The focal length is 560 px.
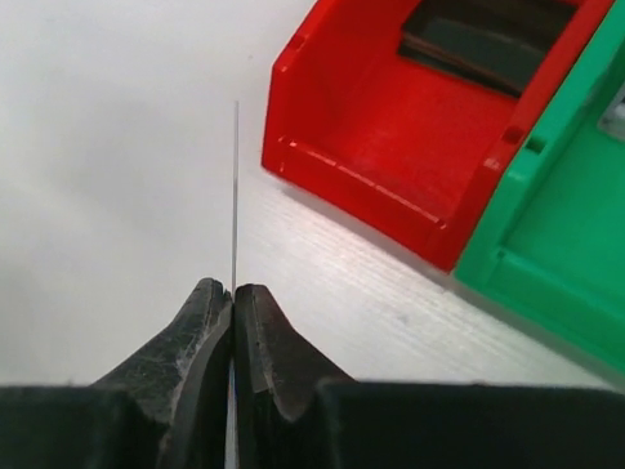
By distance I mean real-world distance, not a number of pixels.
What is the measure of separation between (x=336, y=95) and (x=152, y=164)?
0.441ft

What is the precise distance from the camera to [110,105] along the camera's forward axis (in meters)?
0.391

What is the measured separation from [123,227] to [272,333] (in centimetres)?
28.6

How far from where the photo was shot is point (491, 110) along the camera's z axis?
1.060 ft

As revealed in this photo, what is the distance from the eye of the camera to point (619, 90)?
0.295 meters

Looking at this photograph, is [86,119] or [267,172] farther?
[86,119]

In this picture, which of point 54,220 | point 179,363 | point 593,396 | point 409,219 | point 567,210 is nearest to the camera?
point 593,396

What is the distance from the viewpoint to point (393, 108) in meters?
0.337

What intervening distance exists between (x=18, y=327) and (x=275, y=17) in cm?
27.7

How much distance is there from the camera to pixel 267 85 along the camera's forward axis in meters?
0.365

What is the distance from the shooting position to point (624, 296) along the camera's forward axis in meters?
0.285

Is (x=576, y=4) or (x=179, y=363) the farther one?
(x=576, y=4)

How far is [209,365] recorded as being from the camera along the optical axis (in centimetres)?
8.7

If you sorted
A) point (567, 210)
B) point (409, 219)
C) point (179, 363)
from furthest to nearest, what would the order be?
point (567, 210) > point (409, 219) > point (179, 363)

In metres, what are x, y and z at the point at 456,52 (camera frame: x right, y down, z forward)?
(0.081, -0.104, 0.326)

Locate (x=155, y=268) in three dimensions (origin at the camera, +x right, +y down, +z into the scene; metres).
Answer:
(-0.101, 0.022, 0.348)

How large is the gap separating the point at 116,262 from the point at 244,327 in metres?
0.276

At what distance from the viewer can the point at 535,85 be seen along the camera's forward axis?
24.4 centimetres

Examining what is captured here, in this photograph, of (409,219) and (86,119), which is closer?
(409,219)

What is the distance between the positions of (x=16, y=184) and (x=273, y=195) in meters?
0.205

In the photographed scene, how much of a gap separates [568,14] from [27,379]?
391mm

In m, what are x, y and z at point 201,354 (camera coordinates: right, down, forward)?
(-0.018, 0.020, 0.090)

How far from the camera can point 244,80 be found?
14.54 inches
